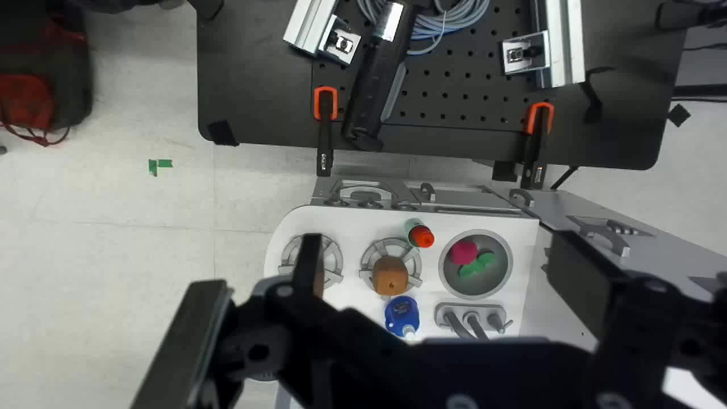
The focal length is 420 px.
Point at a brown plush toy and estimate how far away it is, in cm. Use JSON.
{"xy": [390, 276], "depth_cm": 84.8}
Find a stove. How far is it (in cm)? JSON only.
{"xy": [429, 292], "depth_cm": 92.7}
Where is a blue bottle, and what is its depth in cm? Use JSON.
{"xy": [401, 312], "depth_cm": 89.1}
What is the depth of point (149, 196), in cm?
131.6
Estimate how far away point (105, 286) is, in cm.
138.1
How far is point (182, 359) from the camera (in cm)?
8.8
